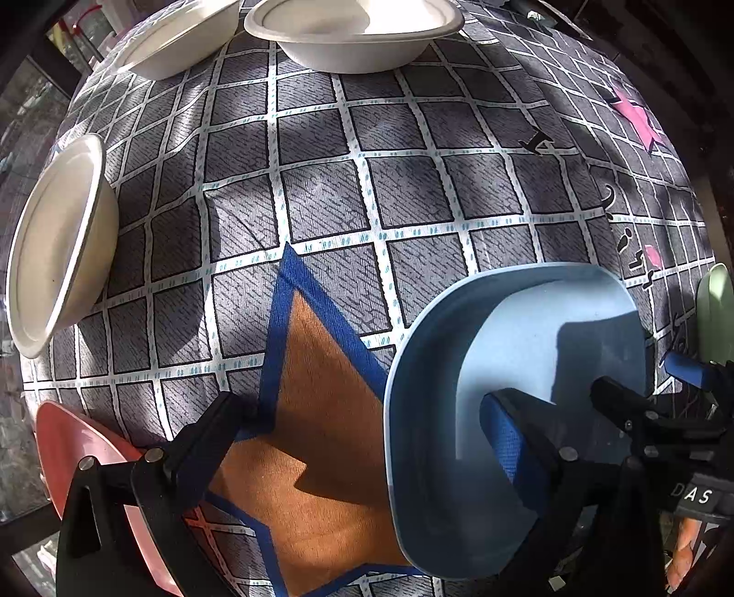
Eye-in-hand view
<question>distance from camera to the blue plate near 464,413? Reply in plain English.</question>
<answer>Relative to the camera, the blue plate near 464,413 sits at a depth of 11.4 centimetres.</answer>
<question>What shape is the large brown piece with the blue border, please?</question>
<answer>It appears to be shaped like a star.</answer>
<question>What's the z-distance of the surface at 334,173 from the camera? Reply in plain English.</question>
<answer>The depth of the surface at 334,173 is 12.5 centimetres.</answer>
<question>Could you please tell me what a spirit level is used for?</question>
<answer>A spirit level is used to check whether a surface is perfectly horizontal or vertical.</answer>
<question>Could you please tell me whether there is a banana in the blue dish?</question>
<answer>No, there is no banana in the blue dish.</answer>
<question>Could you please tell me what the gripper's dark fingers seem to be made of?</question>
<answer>They seem to be made of black plastic.</answer>
